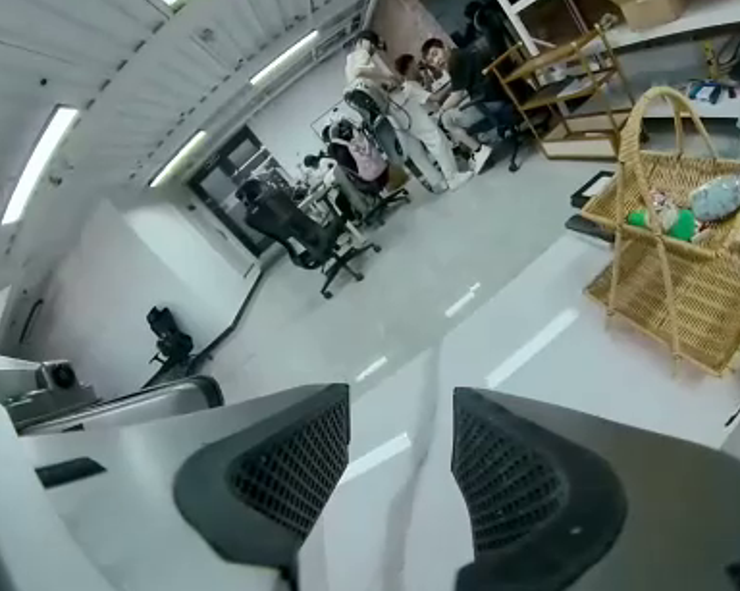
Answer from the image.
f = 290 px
[request] Give me the range from the camera to the spot at x=411, y=226. Round it. Spell it out.
[reply] two hundred fifty-one centimetres
[request] Could you tell me how far apart the spot at x=224, y=289 and the spot at x=274, y=197 really are? Round it. Spell it out.
[reply] three hundred twenty centimetres
[request] Along the camera's optical axis, how much farther is the spot at x=224, y=289 than the spot at x=507, y=251? Round it. Spell it out.
[reply] three hundred twenty-seven centimetres
[request] What's the range from the camera to the spot at x=482, y=345? Round it. Spell it out.
[reply] fifty-eight centimetres
[request] Range to the spot at x=162, y=253? Round it. Spell it out.
[reply] three hundred eighty-five centimetres
[request] How far is the spot at x=162, y=253 located from the spot at x=411, y=226? Round it. Spell it out.
[reply] three hundred sixty-eight centimetres
